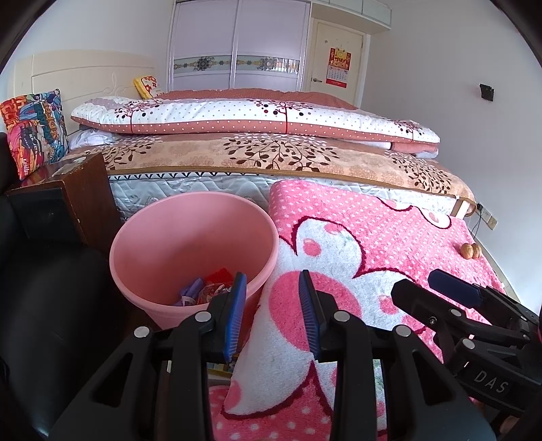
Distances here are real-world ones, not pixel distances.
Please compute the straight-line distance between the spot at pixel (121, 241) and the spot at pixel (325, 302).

approx. 26.8cm

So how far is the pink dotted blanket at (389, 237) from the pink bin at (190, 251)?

approx. 37.1cm

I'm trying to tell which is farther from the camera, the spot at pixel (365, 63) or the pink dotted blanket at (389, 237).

the spot at pixel (365, 63)

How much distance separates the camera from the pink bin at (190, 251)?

approx. 37.6cm

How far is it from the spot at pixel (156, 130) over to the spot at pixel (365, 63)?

approx. 359.6cm

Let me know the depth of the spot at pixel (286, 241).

approx. 28.4cm

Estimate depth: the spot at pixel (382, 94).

approx. 232.7cm

